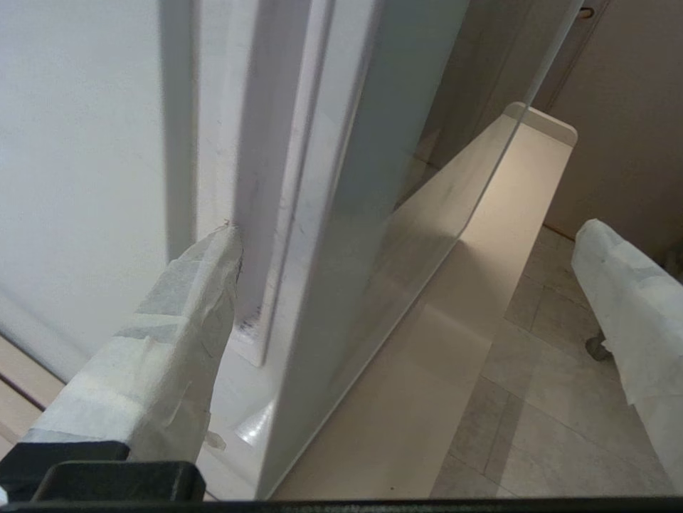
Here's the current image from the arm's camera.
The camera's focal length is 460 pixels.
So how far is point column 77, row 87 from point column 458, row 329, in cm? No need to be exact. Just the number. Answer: 37
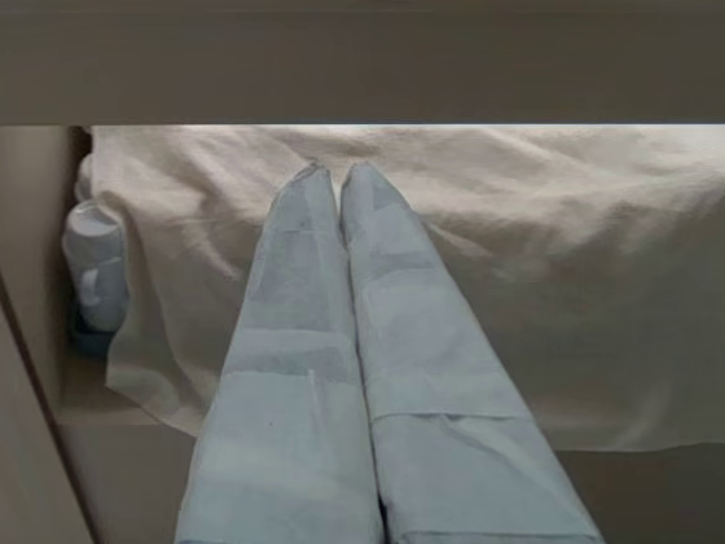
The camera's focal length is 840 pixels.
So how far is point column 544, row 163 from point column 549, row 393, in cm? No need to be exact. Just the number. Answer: 23
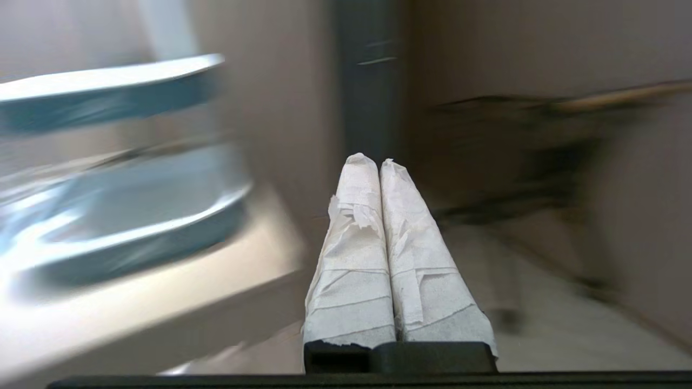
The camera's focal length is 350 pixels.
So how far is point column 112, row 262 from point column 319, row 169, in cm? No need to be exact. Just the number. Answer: 77
